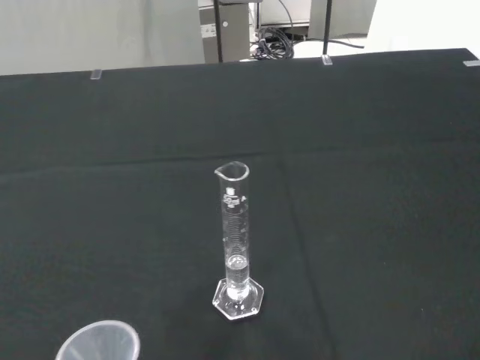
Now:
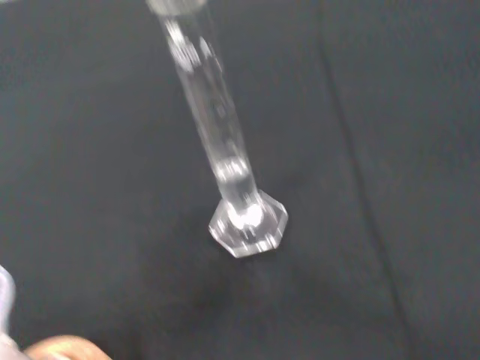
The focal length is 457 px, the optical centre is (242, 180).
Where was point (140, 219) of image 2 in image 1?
[156, 288]
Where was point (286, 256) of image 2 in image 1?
[264, 321]
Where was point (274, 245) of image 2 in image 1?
[255, 313]
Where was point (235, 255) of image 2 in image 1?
[229, 318]
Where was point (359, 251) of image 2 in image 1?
[311, 320]
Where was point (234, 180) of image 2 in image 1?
[239, 268]
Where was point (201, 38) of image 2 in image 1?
[242, 193]
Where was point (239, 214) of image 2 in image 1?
[235, 290]
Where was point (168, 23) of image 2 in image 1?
[227, 185]
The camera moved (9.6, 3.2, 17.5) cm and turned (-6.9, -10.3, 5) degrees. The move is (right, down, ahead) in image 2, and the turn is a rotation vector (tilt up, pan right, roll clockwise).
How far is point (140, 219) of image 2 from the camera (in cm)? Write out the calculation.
In image 1: (156, 288)
Lens distortion: small
With the camera's turn undone = (156, 288) rotated by (6.9, 10.3, -5) degrees = (247, 233)
Parallax in x = 247 − 140 = 107 px
Pixels from centre = 247 − 242 = 5 px
Depth = (focal length × move right − pixels from centre × move ahead) / parallax = (457 × 9.6 − 5 × 17.5) / 107 = (4387.2 − 87.5) / 107 = 4299.7 / 107 = 40.2 cm
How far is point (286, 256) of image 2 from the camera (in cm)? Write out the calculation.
In image 1: (264, 321)
Lens distortion: small
With the camera's turn undone = (264, 321) rotated by (6.9, 10.3, -5) degrees = (356, 259)
Parallax in x = 356 − 286 = 70 px
Pixels from centre = 356 − 242 = 114 px
Depth = (focal length × move right − pixels from centre × move ahead) / parallax = (457 × 9.6 − 114 × 17.5) / 70 = (4387.2 − 1995) / 70 = 2392.2 / 70 = 34.2 cm
